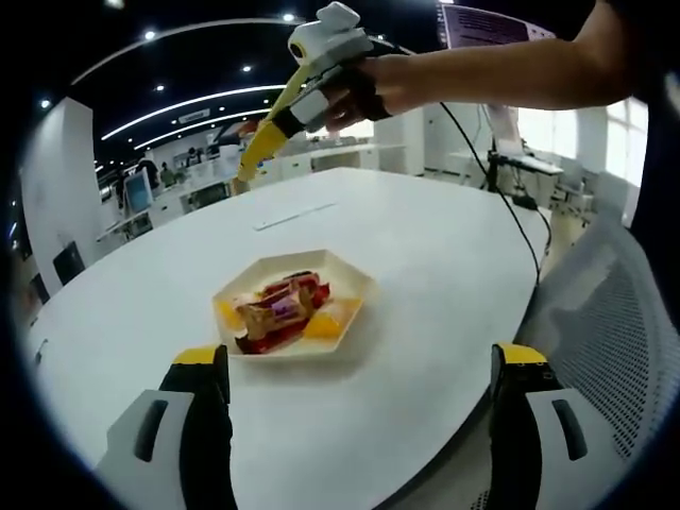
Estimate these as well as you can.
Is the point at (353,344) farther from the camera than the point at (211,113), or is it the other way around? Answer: the point at (211,113)
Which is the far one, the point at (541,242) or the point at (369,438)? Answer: the point at (541,242)
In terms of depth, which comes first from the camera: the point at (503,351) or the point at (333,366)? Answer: the point at (503,351)
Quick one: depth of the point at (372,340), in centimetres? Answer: approximately 23.9 centimeters
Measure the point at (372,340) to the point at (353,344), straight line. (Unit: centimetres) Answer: approximately 2.2 centimeters
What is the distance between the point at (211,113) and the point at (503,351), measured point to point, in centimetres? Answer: approximately 710.3 centimeters
